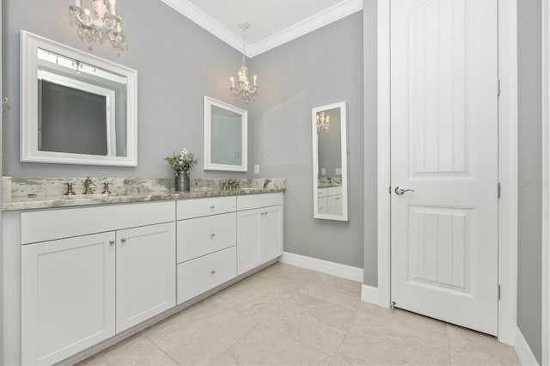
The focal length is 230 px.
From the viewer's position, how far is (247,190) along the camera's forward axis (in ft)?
7.66

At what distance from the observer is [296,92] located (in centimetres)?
277

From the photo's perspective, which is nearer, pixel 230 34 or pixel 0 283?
pixel 0 283

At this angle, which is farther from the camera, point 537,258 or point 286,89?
point 286,89

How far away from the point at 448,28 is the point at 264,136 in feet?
6.70

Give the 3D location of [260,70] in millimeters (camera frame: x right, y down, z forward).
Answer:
(-191, -1519, 3074)

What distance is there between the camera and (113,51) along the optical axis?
186 centimetres

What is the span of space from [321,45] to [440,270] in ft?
8.10

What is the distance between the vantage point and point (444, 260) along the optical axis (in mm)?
1654

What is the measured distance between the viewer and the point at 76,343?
4.03ft

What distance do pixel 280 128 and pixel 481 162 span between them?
1984mm

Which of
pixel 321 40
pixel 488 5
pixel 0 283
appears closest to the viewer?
pixel 0 283

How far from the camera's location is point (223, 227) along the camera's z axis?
6.82 ft

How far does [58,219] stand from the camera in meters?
1.17

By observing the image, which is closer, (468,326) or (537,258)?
(537,258)

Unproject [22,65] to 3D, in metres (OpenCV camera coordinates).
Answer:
(-1.57, -0.73, 1.42)

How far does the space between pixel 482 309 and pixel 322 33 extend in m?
2.87

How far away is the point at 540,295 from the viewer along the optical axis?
1151 mm

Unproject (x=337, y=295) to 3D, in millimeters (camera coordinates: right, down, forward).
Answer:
(563, 1014, 2068)

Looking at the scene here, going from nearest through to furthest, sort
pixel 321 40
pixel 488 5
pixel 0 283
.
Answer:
pixel 0 283, pixel 488 5, pixel 321 40

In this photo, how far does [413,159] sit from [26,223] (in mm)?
2383

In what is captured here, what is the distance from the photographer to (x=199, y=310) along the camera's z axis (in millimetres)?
1809

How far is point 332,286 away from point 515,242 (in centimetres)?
140
